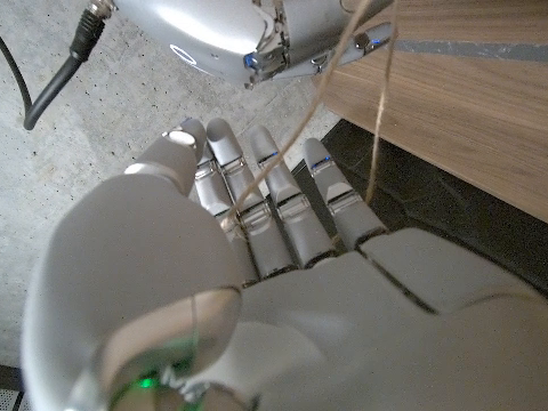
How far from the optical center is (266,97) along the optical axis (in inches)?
31.36

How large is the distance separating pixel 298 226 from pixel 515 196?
0.483 m

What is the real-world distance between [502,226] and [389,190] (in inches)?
8.09

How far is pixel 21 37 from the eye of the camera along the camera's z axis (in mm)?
516

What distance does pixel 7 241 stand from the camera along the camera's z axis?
2.282ft

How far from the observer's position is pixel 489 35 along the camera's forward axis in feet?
1.001

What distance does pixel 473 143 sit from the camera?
16.98 inches

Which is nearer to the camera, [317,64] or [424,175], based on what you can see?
[317,64]

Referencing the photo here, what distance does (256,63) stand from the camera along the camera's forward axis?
151 mm

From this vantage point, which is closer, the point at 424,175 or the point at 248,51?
the point at 248,51

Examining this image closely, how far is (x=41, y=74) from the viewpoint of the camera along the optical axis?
55.8cm

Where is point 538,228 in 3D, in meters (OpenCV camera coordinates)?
(0.391, 0.033, 0.423)

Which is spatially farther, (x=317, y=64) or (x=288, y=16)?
(x=317, y=64)

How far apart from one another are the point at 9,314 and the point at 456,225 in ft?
4.427

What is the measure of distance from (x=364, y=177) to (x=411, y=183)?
113mm

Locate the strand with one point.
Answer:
(281,154)

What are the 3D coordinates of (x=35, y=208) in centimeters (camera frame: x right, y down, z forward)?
(-70.8, 0.7, 68.5)

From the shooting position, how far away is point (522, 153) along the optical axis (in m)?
0.372
